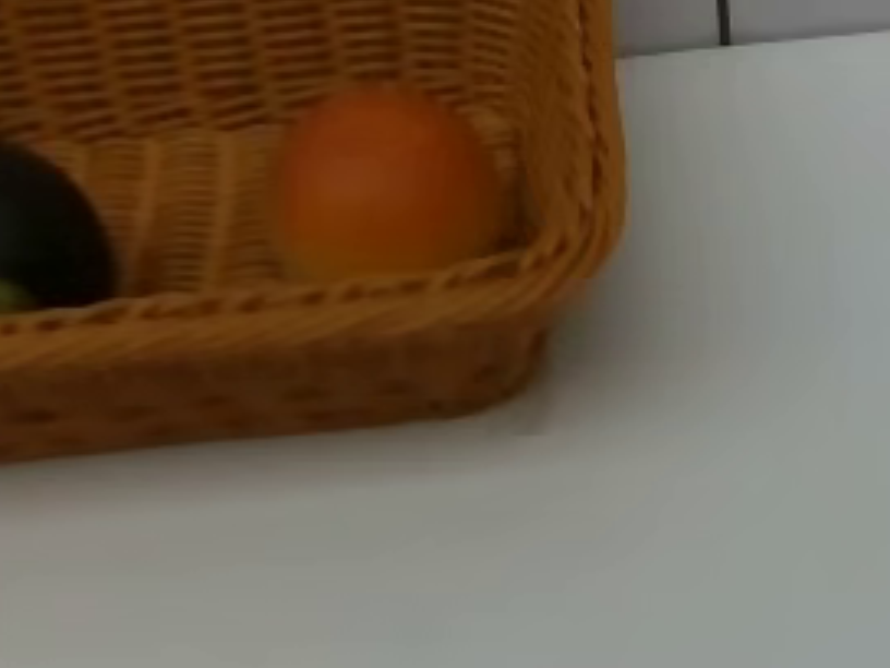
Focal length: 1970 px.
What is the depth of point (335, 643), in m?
0.501
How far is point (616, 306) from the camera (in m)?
0.588
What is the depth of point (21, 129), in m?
0.638
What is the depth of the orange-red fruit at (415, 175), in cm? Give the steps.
Physical span ≈ 6.2 cm
Edge pixels: (275, 191), (492, 167)
Apparent span = sqrt((492 - 275)^2 + (191 - 167)^2) = 218 px
Distance = focal length * physical span / apparent span = 1970 * 6.2 / 218 = 56.0 cm
